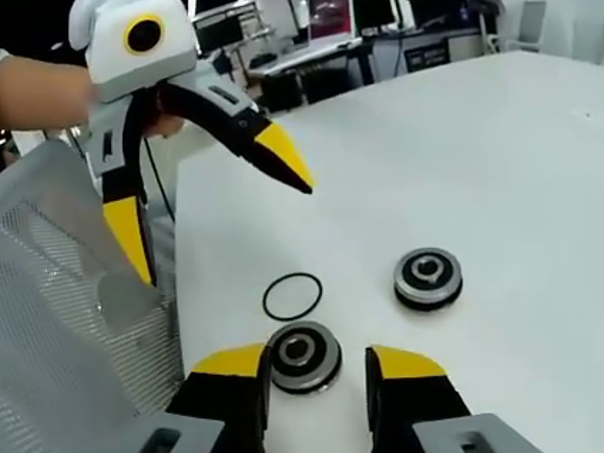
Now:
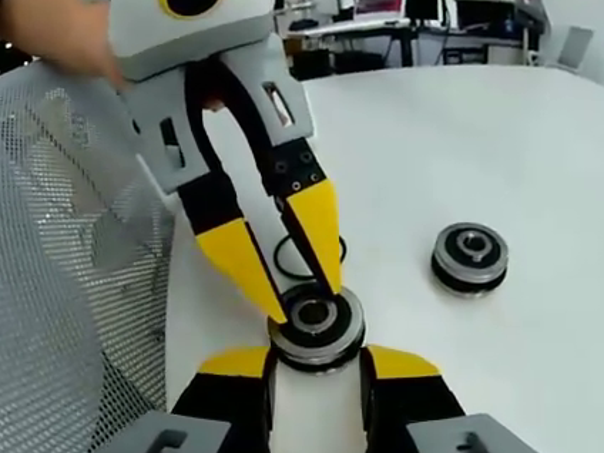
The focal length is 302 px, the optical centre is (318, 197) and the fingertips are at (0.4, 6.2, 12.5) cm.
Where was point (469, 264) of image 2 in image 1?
[425, 287]
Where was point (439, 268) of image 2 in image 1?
[400, 295]
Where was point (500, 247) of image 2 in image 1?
[452, 266]
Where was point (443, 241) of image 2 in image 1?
[400, 271]
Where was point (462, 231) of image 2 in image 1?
[416, 259]
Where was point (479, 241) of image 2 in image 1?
[432, 265]
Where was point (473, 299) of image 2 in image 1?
[436, 314]
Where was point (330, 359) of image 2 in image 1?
[313, 383]
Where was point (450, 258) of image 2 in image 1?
[408, 286]
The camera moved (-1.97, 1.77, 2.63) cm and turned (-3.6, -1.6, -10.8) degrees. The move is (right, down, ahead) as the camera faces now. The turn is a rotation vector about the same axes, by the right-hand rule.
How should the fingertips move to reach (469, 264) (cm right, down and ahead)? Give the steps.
Match in image 1: (425, 287)
Lens distortion: too large to triangulate
Depth by eye ≈ 13.2 cm
Right of the camera ≈ 7.3 cm
Down from the camera ≈ 3.3 cm
From the fingertips = (right, down, depth) − fingertips = (7.3, 3.3, 13.2) − (0.4, 6.2, 12.5) = (6.9, -2.9, 0.7) cm
Would closing now pinch that exact spot? no
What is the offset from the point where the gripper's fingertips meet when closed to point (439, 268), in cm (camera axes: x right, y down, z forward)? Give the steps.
Match in image 1: (400, 295)
Lens distortion: too large to triangulate
Depth by eye ≈ 14.1 cm
Right of the camera ≈ 6.1 cm
Down from the camera ≈ 3.6 cm
From the fingertips = (right, down, depth) − fingertips = (6.1, 3.6, 14.1) − (0.4, 6.2, 12.5) = (5.7, -2.6, 1.6) cm
Would closing now pinch that exact spot? no
